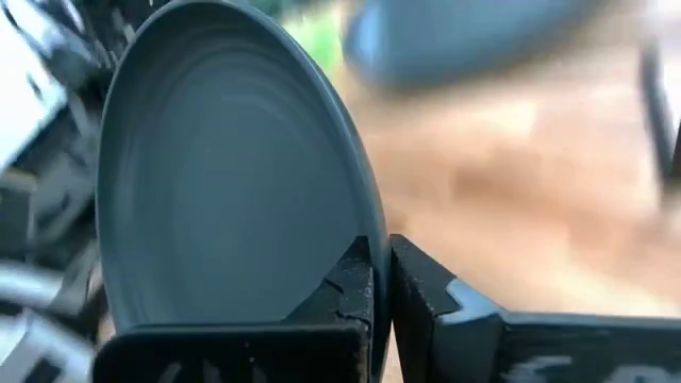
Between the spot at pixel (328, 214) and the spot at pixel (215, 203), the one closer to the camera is the spot at pixel (328, 214).
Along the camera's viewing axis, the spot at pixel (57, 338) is fifty-four centimetres out.
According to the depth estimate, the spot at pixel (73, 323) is fifty-seven centimetres from the camera.
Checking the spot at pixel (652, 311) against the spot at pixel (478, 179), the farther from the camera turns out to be the spot at pixel (478, 179).
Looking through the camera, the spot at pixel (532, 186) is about thirty-one centimetres away.
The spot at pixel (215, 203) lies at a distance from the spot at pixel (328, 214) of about seven centimetres.
